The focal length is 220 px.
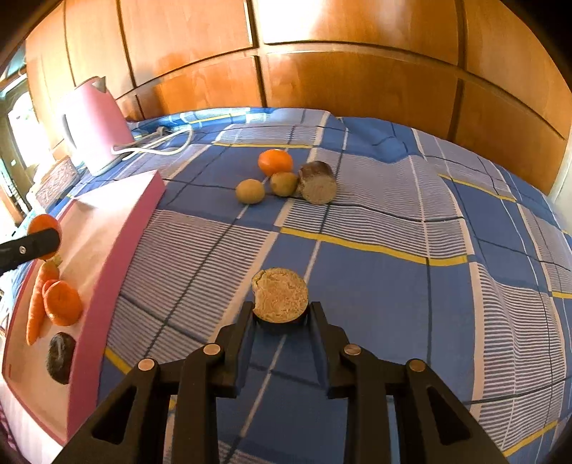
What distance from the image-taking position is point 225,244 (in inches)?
7.03

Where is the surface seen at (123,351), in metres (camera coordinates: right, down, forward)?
(-0.113, 0.073, 0.115)

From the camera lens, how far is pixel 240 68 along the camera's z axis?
1.078 ft

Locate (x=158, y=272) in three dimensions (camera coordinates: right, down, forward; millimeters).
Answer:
(-101, 20, 162)

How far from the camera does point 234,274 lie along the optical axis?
0.157 m

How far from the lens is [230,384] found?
6.4 cm

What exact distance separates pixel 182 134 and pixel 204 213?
0.296 m

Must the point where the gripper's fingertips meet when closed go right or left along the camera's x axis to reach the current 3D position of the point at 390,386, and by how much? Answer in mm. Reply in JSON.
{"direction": "right", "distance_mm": 39}

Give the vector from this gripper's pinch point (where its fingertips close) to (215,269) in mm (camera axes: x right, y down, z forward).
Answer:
(-50, -21, 32)

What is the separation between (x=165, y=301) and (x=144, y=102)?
596 millimetres

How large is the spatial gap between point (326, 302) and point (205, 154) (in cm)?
28.0

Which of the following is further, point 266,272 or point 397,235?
point 397,235

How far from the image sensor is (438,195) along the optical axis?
0.589 feet

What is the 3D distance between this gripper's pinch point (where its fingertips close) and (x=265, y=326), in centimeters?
2.2

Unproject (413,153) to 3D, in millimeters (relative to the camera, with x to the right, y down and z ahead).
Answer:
(168, -121, 223)

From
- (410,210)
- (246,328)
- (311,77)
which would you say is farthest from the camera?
(311,77)

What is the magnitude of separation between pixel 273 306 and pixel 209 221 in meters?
0.124

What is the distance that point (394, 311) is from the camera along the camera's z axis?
12.6 centimetres

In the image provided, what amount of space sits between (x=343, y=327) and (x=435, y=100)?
1.397 ft

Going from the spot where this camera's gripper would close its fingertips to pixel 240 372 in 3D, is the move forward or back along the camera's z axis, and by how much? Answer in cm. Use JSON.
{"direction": "back", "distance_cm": 5.7}

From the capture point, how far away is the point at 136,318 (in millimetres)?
133

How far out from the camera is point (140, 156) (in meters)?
0.353

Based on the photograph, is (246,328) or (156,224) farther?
(156,224)

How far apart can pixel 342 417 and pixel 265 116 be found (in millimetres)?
468

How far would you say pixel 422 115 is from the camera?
0.291 metres

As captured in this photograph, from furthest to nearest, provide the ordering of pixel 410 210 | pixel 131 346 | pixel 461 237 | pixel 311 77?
pixel 311 77
pixel 410 210
pixel 461 237
pixel 131 346

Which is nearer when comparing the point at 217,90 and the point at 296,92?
the point at 296,92
